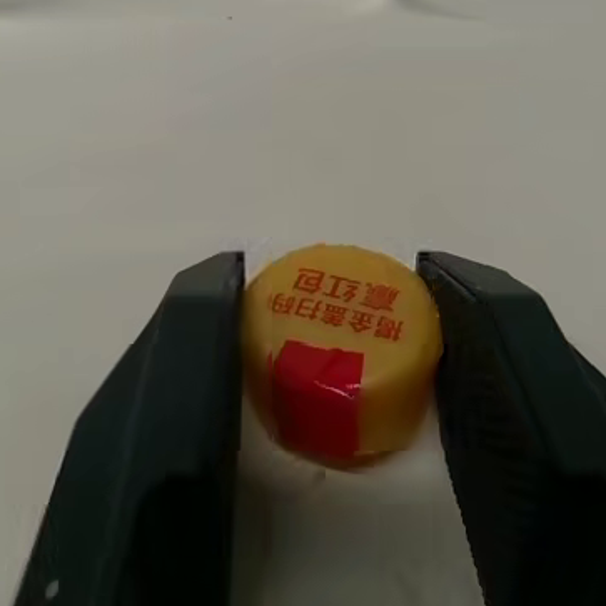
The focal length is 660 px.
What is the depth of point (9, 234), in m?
0.117
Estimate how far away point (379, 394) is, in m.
0.080
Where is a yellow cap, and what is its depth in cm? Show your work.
Location: (341, 323)
Edge pixels: (341, 246), (341, 464)
Apparent size = 464 - 246 = 218 px
True size ≈ 2.9 cm
Distance = focal length × true size / apparent size = 660 × 2.9 / 218 = 8.8 cm
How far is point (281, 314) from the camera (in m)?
0.085
